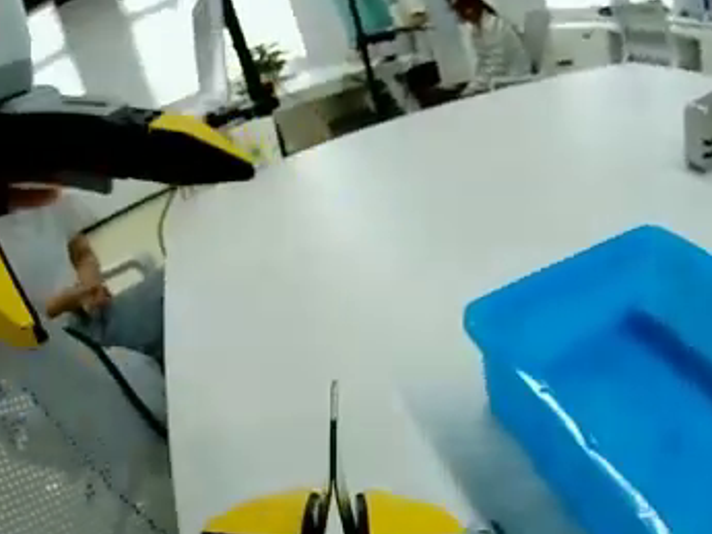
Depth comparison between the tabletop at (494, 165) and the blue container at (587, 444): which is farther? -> The tabletop.
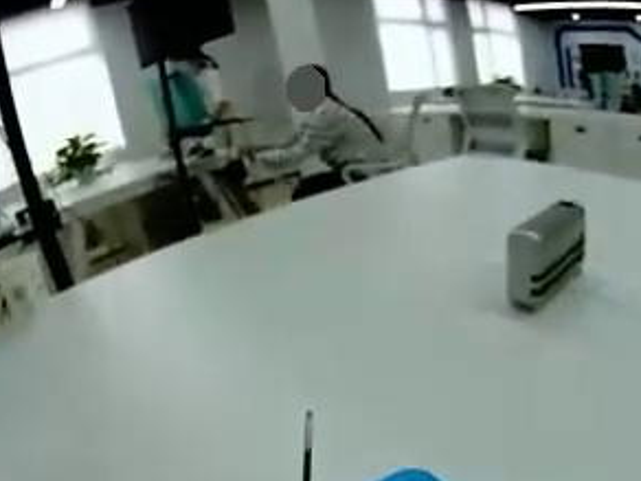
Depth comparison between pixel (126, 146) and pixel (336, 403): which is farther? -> Pixel (126, 146).
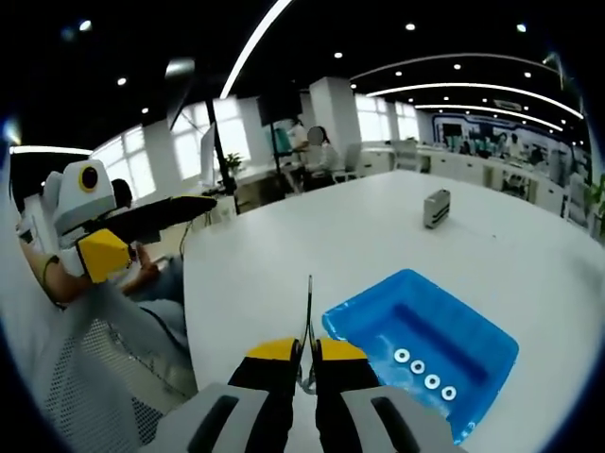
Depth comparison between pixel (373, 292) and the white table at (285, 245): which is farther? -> The white table at (285, 245).
